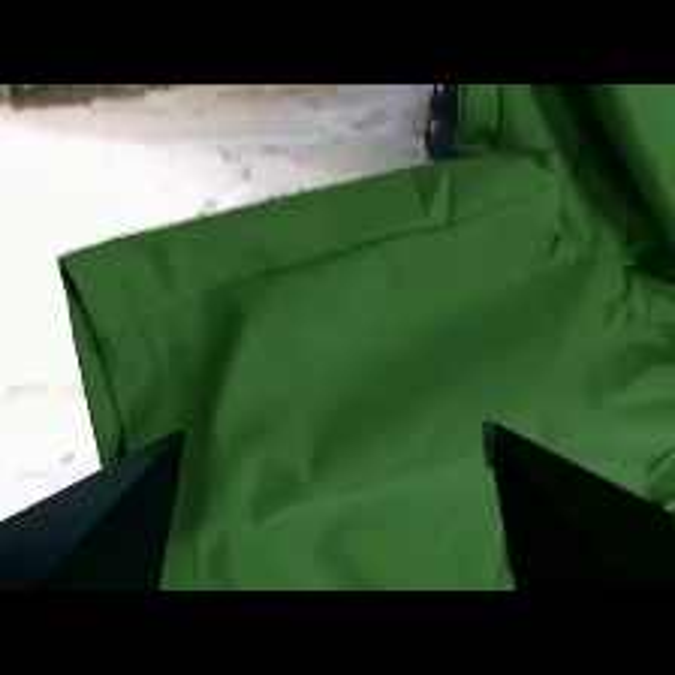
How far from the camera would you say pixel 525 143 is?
1.027 feet

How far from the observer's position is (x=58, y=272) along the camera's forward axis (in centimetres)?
23.3

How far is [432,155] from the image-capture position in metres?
0.297

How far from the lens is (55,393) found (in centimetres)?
23.7

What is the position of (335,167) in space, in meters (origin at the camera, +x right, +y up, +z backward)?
(0.008, 0.069, -0.273)

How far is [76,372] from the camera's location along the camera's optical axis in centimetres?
24.1

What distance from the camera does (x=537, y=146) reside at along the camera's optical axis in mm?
316

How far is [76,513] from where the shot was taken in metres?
0.084

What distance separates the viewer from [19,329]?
22.7 cm

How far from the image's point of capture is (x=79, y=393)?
243 millimetres
